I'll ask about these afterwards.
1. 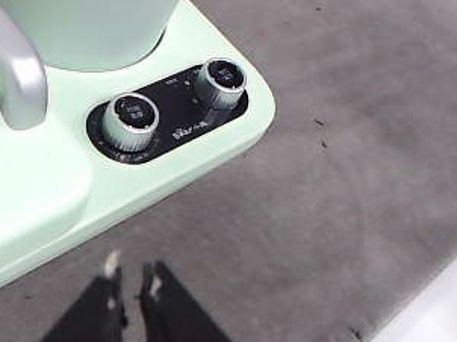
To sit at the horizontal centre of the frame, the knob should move right.
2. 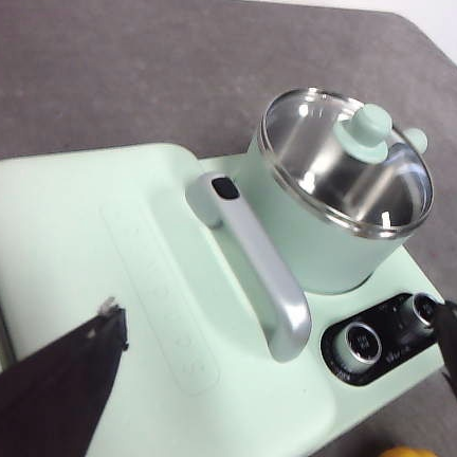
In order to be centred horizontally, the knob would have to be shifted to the left.
